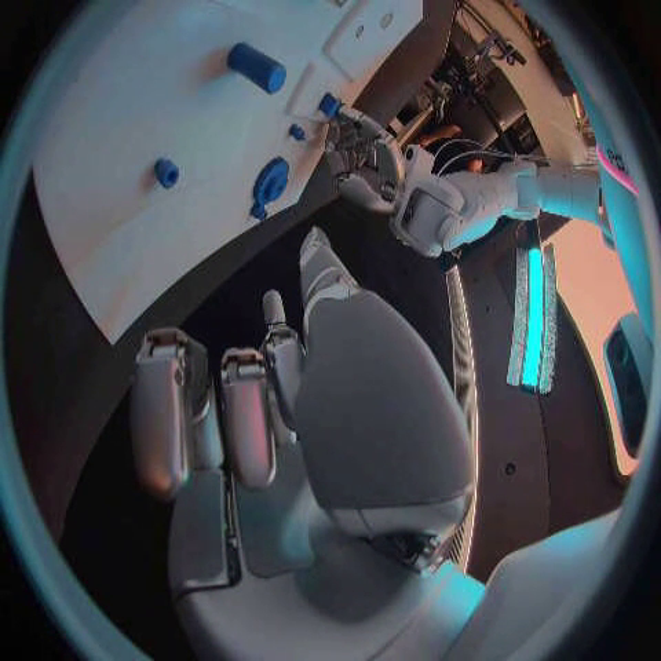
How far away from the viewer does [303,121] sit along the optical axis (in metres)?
0.178

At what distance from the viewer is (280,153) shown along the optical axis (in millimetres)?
199

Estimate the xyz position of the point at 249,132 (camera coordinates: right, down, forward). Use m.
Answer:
(-0.074, -0.152, 0.131)

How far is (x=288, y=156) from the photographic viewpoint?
8.63 inches

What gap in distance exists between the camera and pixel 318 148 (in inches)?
10.62

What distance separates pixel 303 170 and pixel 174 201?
0.251 meters

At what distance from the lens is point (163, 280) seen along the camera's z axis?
0.519 feet

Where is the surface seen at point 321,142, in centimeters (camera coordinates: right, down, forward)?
(-0.9, -25.9, 25.9)

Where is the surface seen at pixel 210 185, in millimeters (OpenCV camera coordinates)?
(-113, -112, 139)

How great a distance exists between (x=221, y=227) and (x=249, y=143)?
0.320 ft

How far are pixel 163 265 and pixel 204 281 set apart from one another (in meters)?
0.133

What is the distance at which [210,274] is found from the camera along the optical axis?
27.5 cm

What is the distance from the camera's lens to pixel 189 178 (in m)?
0.110

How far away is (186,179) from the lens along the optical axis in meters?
0.109

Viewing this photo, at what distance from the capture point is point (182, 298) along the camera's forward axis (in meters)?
0.235
